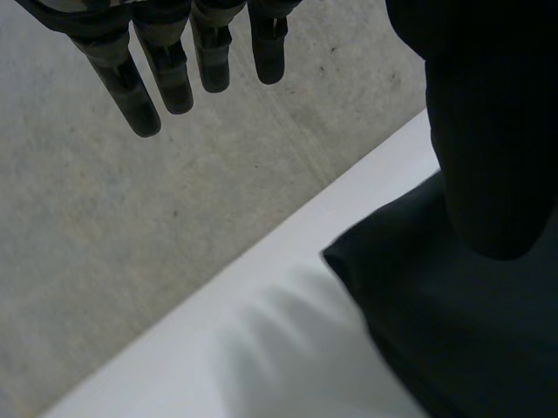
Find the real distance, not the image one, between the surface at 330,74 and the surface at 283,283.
About 357 millimeters apart.
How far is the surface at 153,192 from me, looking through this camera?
It's roughly 439 millimeters from the lens.
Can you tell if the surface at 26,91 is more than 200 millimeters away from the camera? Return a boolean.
true
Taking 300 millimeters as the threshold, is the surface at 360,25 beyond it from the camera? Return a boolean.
true
